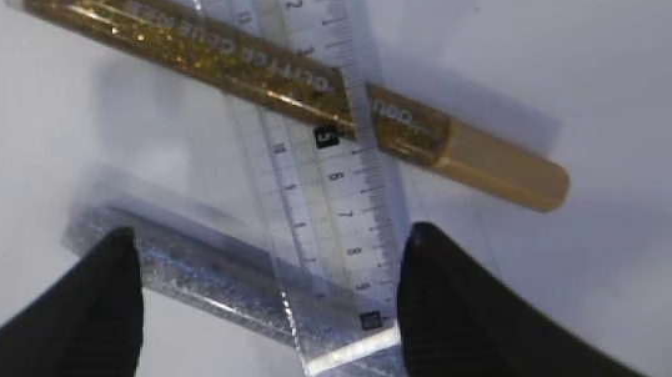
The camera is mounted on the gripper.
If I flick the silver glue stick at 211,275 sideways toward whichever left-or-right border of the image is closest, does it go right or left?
Left.
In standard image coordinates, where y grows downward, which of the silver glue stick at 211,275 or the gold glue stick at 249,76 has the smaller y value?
The gold glue stick.
